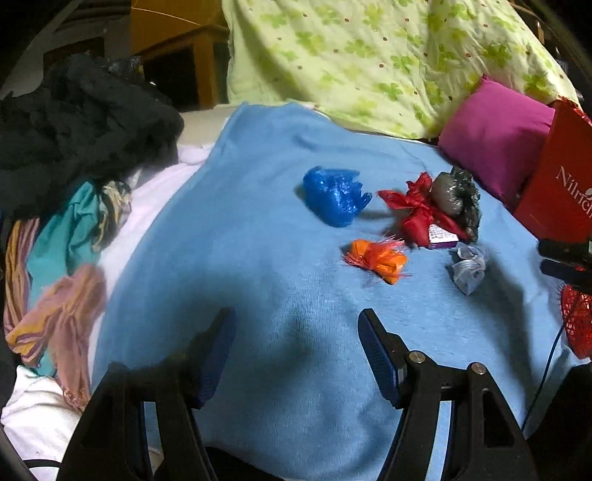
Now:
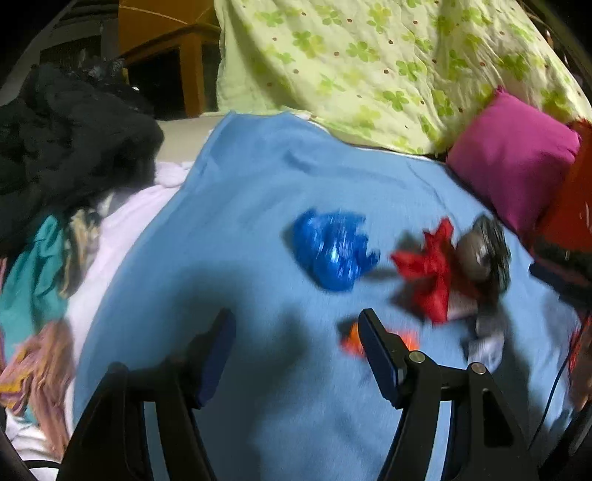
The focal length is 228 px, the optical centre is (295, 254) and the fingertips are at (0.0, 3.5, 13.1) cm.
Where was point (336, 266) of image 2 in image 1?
[337, 202]
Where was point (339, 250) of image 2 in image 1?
[339, 190]
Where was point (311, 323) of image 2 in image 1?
[320, 246]
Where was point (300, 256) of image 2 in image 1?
[309, 200]
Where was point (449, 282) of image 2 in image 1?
[428, 213]
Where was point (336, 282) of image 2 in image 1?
[338, 214]
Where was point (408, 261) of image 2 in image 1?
[393, 197]
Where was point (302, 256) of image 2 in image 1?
[311, 199]
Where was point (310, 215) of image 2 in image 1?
[317, 169]
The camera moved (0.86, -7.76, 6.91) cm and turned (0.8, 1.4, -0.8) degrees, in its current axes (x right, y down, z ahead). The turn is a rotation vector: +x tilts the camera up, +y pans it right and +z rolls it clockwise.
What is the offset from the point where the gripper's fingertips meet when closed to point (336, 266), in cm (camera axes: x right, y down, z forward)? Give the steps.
Same point in image 1: (337, 202)
Lens distortion: small
Corrected for the turn = (337, 202) rotated by (-0.8, -1.4, 0.8) degrees = (332, 206)
Shift in y = 206 − 266 = -60 px
Pixels from centre = 206 − 254 = -48 px
Depth = (focal length × move down − pixels from centre × move ahead) ÷ shift = (228 × (-7.76) − (-48) × 6.91) ÷ (-60) = (-1769.28 − (-331.68)) ÷ (-60) = -1437.6 ÷ (-60) = 24.0 cm
Right of the camera = (x − centre x) × depth ÷ focal length = (336 − 295) × 24.0 ÷ 228 = 4.3 cm
Down from the camera = (y − centre y) × depth ÷ focal length = (266 − 254) × 24.0 ÷ 228 = 1.3 cm
From the fingertips = (right, down, depth) − fingertips = (4.3, 1.3, 24.0) − (0.0, 3.5, 13.1) = (4.3, -2.2, 10.9) cm
Between the fingers? no
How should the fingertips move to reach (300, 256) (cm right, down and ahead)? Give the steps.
Same point in image 1: (309, 200)
Lens distortion: small
Corrected for the turn = (309, 200) rotated by (-0.8, -1.4, 0.8) degrees = (304, 204)
Shift in y = 204 − 256 = -52 px
Pixels from centre = 204 − 254 = -50 px
Depth = (focal length × move down − pixels from centre × move ahead) ÷ shift = (228 × (-7.76) − (-50) × 6.91) ÷ (-52) = (-1769.28 − (-345.5)) ÷ (-52) = -1423.78 ÷ (-52) = 27.4 cm
Right of the camera = (x − centre x) × depth ÷ focal length = (300 − 295) × 27.4 ÷ 228 = 0.6 cm
Down from the camera = (y − centre y) × depth ÷ focal length = (256 − 254) × 27.4 ÷ 228 = 0.2 cm
From the fingertips = (right, down, depth) − fingertips = (0.6, 0.2, 27.4) − (0.0, 3.5, 13.1) = (0.6, -3.3, 14.3) cm
Between the fingers? no
